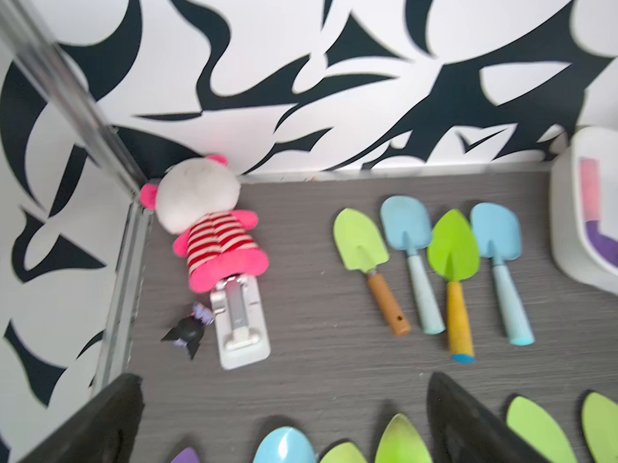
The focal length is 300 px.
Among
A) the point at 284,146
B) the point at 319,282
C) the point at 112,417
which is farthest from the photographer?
the point at 284,146

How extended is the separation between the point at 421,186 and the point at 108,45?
48.6 cm

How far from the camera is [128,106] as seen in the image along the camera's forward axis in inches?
14.85

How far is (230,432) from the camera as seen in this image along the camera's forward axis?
353mm

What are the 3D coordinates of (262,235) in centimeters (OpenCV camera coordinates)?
(-7.5, 0.6, 46.4)

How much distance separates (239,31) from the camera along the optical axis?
1.042ft

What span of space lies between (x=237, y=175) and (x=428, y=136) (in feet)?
1.081

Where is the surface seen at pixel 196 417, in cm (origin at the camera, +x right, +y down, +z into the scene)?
(-14.0, 21.5, 35.5)

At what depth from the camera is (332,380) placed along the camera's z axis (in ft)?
1.273

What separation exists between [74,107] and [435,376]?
18.24 inches

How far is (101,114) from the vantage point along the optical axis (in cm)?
37.7

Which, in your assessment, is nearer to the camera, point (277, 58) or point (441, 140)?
point (277, 58)

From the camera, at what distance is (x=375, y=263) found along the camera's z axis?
17.84 inches

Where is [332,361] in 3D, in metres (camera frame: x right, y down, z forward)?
(0.029, 0.160, 0.398)

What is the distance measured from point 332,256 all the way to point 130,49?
0.363 metres

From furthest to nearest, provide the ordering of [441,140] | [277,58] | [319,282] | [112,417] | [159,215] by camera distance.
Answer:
1. [441,140]
2. [319,282]
3. [159,215]
4. [277,58]
5. [112,417]

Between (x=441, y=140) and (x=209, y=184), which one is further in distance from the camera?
(x=441, y=140)

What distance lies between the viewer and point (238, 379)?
1.234ft

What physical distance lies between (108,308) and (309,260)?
32.0 cm

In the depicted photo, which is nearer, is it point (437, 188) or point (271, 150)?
point (271, 150)

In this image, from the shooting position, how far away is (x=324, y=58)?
0.367 meters

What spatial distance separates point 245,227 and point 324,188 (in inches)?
6.40

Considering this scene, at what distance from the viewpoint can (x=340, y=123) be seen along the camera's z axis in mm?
465
